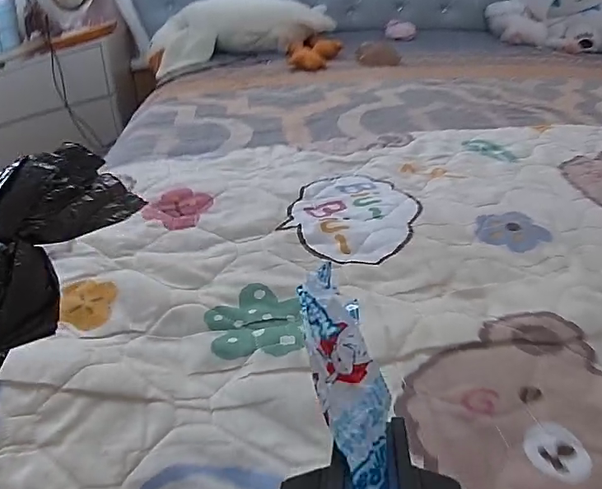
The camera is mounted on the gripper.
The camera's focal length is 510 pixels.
| depth at pixel (118, 115) | 1.785 metres |
| est. distance pixel (238, 139) to pixel (427, 354) | 0.605 metres |
| pixel (600, 157) camera depth | 0.679 metres |
| pixel (288, 352)/pixel (472, 182) farther from lens | pixel (472, 182) |
| depth at pixel (156, 198) | 0.601 metres |
